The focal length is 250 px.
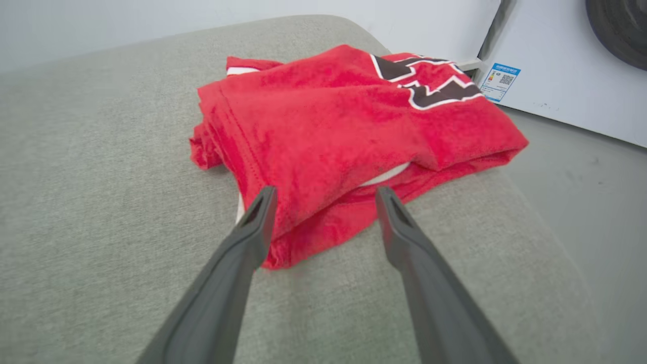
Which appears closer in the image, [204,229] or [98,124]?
[204,229]

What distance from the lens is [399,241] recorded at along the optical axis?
0.08 meters

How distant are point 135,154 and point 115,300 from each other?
0.10m

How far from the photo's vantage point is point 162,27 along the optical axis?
0.48m

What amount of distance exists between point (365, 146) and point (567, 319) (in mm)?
155

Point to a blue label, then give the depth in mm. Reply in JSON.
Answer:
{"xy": [498, 80], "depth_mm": 697}

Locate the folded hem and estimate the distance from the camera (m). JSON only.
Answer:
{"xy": [313, 237], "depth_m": 0.144}

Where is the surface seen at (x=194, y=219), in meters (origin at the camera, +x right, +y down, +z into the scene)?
(-0.081, 0.026, 0.155)

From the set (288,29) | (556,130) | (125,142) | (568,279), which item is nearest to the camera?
(568,279)

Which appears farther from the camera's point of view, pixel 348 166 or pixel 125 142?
pixel 125 142

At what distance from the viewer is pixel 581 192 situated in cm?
57.7

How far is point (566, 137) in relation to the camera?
2.251 feet

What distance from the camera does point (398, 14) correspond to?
1.971 ft

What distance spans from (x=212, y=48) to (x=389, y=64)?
0.697 feet

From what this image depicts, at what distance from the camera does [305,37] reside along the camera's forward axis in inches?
12.61

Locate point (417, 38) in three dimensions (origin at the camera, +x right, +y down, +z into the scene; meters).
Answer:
(0.261, -0.383, 0.665)

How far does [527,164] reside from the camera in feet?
2.08

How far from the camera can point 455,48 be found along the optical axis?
2.389 ft

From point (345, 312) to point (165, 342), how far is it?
0.10m
